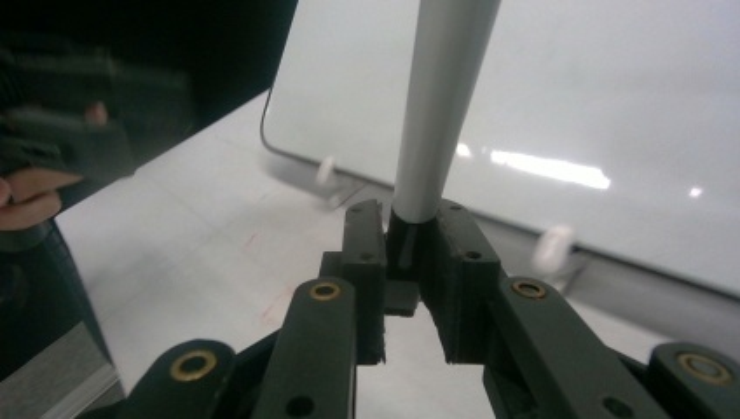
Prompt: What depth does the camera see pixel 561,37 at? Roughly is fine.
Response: It's about 7 inches away.

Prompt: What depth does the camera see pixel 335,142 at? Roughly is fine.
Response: It's about 11 inches away.

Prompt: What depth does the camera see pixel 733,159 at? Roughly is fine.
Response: It's about 6 inches away.

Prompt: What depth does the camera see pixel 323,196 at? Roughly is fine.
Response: It's about 13 inches away.

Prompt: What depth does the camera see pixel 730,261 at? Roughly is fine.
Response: It's about 5 inches away.

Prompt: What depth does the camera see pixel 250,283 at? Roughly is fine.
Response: It's about 10 inches away.

